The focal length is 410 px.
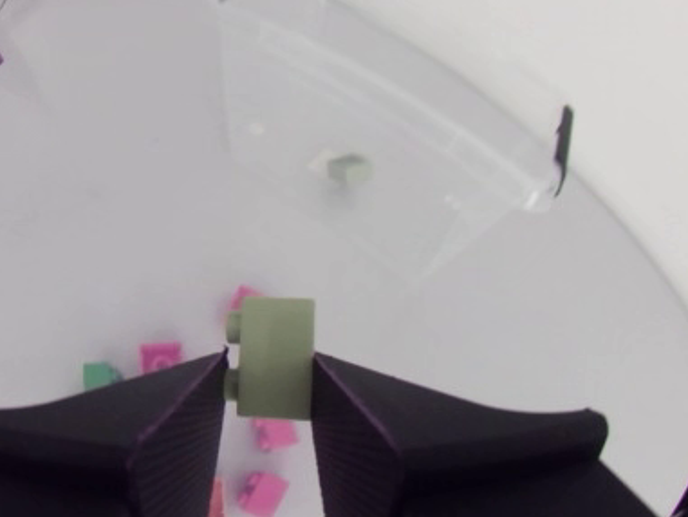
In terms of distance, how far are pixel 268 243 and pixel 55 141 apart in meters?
0.27

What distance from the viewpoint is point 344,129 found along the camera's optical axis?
280mm

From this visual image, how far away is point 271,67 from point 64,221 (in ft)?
0.76

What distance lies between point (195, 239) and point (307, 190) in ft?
0.36

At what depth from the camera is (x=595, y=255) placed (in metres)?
0.49

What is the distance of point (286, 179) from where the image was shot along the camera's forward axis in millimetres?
377

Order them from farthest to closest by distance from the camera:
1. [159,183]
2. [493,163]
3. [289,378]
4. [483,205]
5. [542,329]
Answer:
[542,329] > [159,183] > [483,205] > [493,163] > [289,378]

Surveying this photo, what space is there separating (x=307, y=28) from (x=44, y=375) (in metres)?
0.41

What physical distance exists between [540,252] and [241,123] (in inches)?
14.42

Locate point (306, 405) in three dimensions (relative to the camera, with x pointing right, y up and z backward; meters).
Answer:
(-0.009, -0.039, -0.103)

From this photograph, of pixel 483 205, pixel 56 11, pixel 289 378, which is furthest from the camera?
pixel 56 11

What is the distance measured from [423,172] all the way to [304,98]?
0.324ft

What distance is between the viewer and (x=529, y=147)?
1.081ft

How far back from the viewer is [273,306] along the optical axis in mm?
107

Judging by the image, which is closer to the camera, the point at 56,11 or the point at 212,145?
the point at 212,145

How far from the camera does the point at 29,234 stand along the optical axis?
0.29m

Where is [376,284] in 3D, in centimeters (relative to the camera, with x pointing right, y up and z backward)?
(2.9, -2.3, -36.9)

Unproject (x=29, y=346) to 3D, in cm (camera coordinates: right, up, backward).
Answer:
(-24.3, -7.2, -24.9)

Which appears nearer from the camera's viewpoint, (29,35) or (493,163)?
(493,163)

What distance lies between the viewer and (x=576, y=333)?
1.354 ft

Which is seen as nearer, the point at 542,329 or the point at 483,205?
the point at 483,205

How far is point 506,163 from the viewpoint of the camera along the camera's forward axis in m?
0.22

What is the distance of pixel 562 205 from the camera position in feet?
1.72
